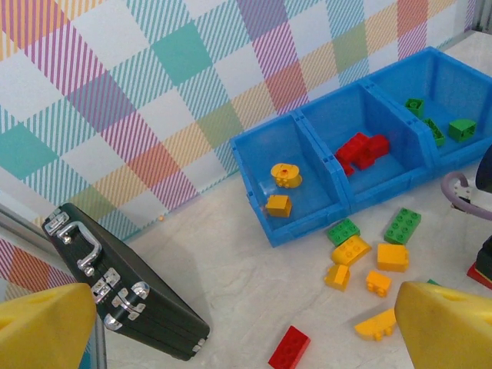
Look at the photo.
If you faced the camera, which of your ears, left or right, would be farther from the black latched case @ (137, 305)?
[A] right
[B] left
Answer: B
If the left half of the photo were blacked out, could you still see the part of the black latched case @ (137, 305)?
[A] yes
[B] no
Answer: B
